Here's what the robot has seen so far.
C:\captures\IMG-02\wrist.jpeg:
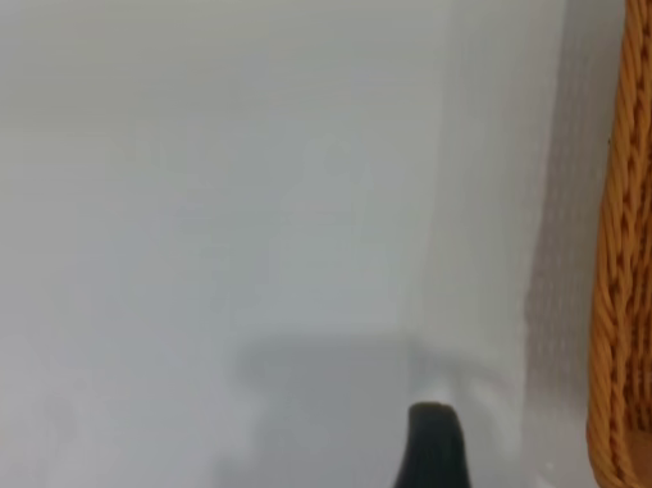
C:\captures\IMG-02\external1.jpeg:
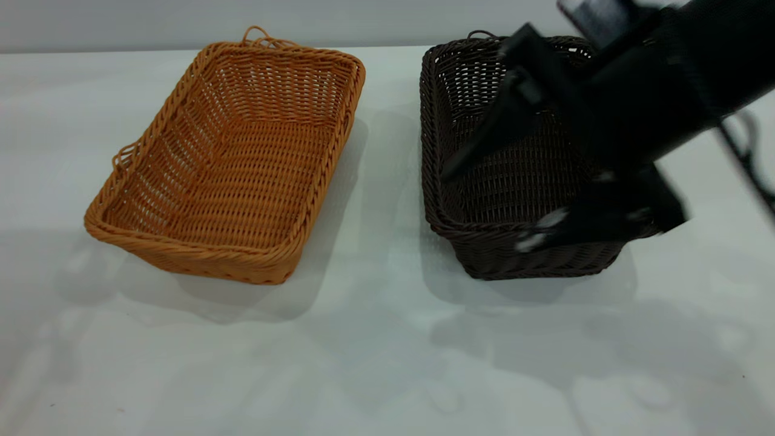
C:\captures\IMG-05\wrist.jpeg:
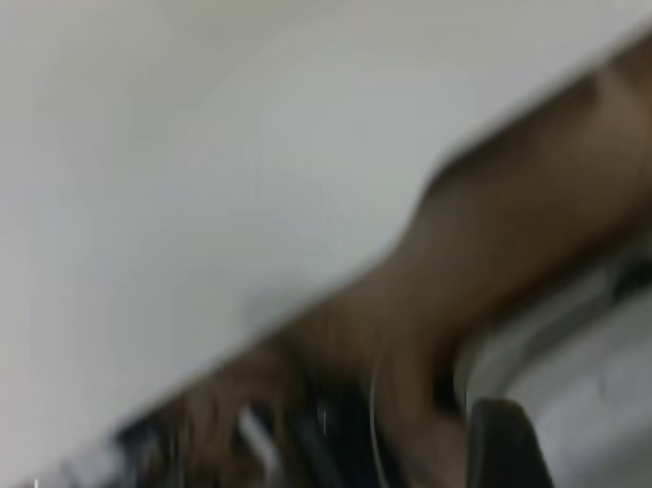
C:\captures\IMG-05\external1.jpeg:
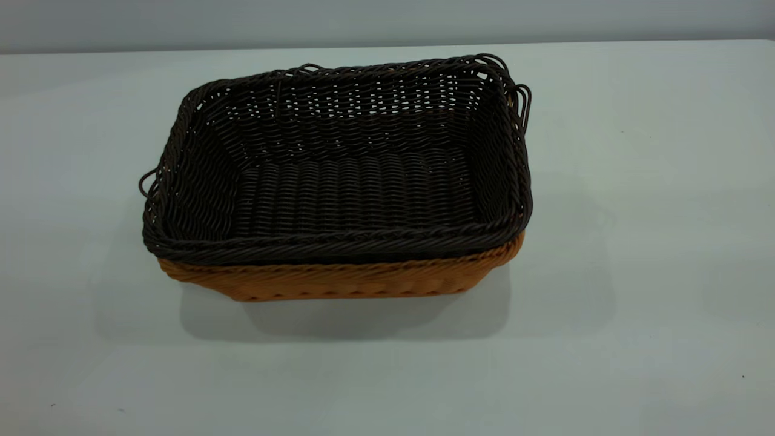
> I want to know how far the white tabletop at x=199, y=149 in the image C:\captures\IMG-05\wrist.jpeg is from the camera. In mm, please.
421
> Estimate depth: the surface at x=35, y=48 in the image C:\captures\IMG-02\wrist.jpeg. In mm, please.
468
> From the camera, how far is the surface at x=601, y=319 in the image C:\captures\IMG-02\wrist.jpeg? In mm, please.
321
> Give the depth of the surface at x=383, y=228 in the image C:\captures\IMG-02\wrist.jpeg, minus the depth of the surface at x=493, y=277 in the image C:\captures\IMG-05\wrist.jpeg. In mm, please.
-76
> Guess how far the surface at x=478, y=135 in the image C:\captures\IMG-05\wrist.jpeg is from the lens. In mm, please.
420
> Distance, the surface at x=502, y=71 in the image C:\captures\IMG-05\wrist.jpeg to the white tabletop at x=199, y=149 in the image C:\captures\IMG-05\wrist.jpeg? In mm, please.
167
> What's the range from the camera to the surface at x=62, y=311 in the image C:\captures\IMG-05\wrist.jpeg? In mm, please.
422
